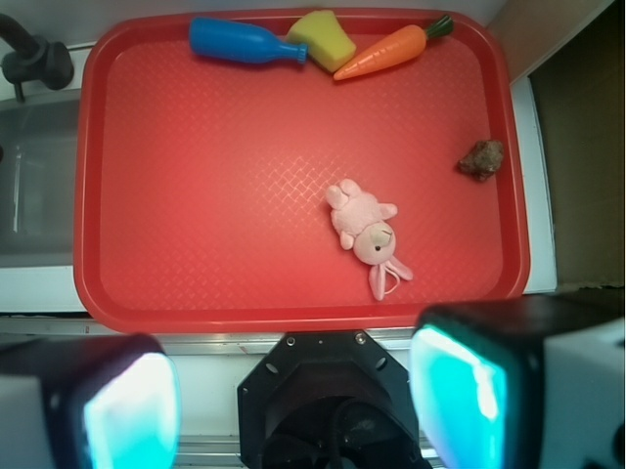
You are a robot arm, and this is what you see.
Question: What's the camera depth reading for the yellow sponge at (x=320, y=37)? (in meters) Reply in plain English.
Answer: From where the picture was taken, the yellow sponge at (x=320, y=37) is about 0.297 meters away.

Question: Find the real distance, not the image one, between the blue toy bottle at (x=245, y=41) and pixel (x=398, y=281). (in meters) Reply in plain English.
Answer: The direct distance between the blue toy bottle at (x=245, y=41) and pixel (x=398, y=281) works out to 0.266 meters.

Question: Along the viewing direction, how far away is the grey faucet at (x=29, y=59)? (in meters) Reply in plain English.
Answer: The camera sees the grey faucet at (x=29, y=59) at a depth of 0.280 meters.

